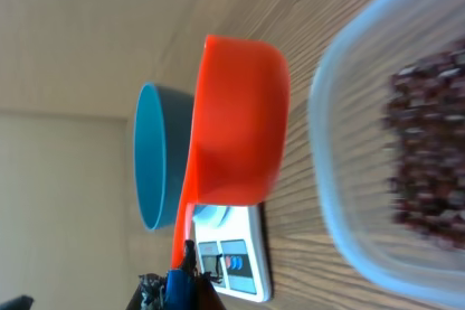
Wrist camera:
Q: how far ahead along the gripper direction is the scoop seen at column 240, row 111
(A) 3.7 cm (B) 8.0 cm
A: (A) 3.7 cm
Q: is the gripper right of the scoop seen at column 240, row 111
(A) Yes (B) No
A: (B) No
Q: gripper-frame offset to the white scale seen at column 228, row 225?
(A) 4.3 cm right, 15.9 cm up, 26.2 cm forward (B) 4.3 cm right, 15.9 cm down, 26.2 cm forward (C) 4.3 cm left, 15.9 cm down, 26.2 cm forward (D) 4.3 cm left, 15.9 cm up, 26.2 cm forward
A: (B) 4.3 cm right, 15.9 cm down, 26.2 cm forward
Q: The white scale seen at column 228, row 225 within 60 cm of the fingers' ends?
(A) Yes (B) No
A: (A) Yes
